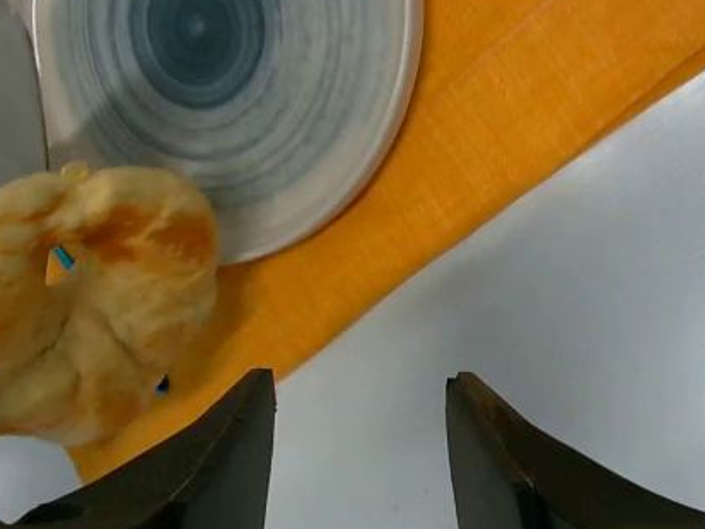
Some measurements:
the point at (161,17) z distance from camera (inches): 11
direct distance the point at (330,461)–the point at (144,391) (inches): 4
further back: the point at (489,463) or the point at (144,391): point at (144,391)
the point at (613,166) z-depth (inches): 9
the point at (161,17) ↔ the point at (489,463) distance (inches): 9
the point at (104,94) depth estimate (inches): 11
